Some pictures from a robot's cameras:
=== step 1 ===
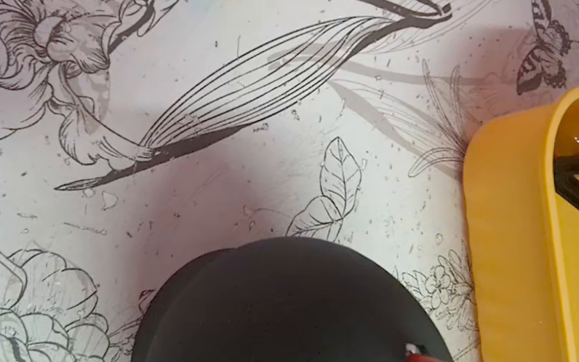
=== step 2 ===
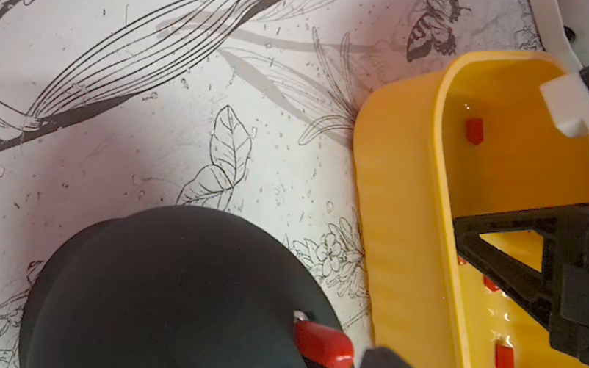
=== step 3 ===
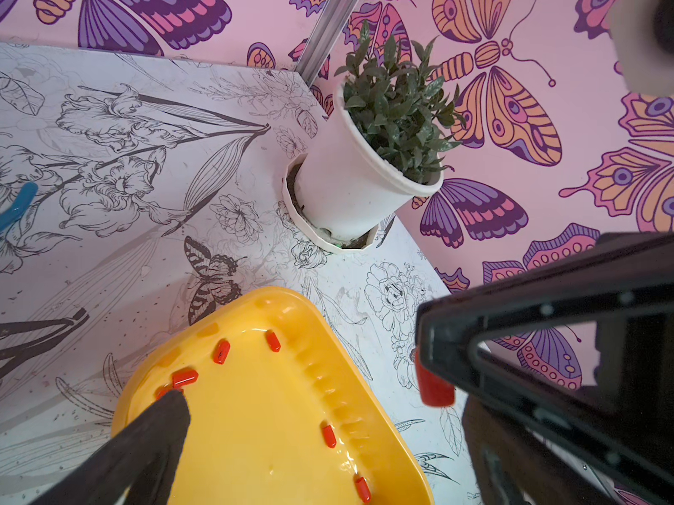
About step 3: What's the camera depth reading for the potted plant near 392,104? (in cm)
29.7

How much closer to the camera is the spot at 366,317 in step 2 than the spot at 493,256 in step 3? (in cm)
16.6

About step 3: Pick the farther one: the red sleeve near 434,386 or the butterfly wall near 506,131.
butterfly wall

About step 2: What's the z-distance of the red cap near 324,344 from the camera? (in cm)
15.9

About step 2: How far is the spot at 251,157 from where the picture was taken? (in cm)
29.5

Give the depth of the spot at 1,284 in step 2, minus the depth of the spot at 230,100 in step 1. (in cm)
-5.3

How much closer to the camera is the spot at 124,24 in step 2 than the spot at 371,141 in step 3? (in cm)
7.3

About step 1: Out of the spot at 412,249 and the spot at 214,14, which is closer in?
spot at 214,14

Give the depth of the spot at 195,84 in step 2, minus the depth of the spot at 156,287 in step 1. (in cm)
3.9

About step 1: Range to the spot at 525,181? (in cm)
28.4

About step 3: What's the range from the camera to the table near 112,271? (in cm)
23.7

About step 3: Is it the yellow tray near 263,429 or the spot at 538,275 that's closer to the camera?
spot at 538,275

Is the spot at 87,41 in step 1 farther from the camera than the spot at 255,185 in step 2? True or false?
False.

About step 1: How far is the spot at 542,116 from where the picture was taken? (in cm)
28.6

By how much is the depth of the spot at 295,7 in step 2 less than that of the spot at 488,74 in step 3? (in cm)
11.1

